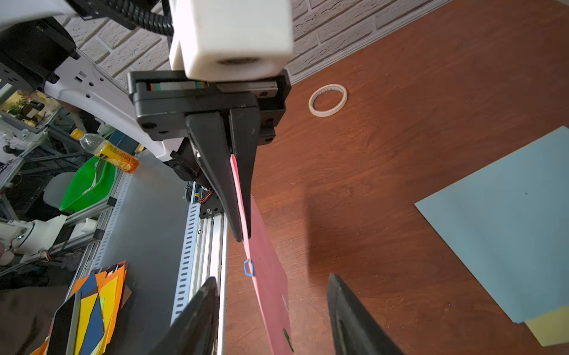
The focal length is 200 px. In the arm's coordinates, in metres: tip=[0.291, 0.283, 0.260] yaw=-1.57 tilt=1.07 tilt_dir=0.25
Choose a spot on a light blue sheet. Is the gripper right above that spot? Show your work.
Light blue sheet: at (508, 230)
Going straight down, the gripper lands at: (347, 301)
Gap right in the picture ≈ 0.204 m
Gap up in the picture ≈ 0.070 m
Picture right, in the arm's axes = (cos(yaw), sin(yaw)) = (cos(-1.57), sin(-1.57)) = (0.001, -1.000)
Picture up, in the arm's axes = (-sin(yaw), cos(yaw)) = (1.000, 0.001)
Move = gap right × picture right + gap up × picture up = 0.204 × (0.001, -1.000) + 0.070 × (1.000, 0.001) = (0.070, -0.204) m
New position = tip + move = (0.291, 0.283) + (0.070, -0.204) = (0.361, 0.079) m
Distance to move = √(0.070² + (-0.204)²) = 0.216 m
Lined up (within 0.02 m)? 0.216 ≥ 0.02, so no
